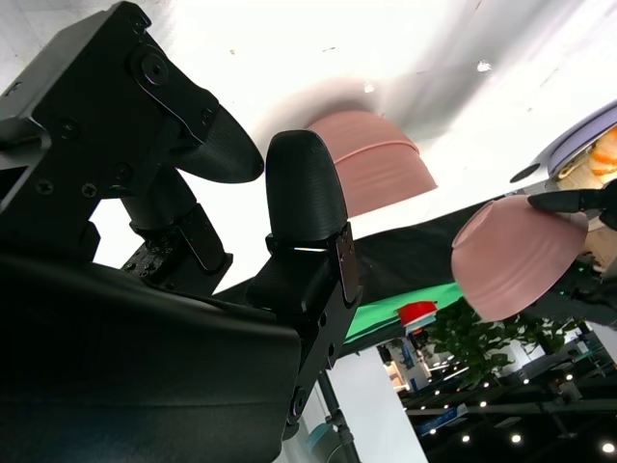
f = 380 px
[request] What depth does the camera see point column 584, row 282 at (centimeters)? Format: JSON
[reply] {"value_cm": 28.3}
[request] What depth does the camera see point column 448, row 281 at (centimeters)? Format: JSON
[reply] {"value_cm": 93.7}
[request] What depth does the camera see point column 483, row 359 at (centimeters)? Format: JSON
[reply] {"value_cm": 376.2}
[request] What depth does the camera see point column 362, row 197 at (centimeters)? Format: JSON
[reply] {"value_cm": 28.4}
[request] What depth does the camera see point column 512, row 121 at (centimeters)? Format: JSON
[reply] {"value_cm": 49.5}
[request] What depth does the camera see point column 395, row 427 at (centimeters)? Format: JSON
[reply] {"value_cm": 182.5}
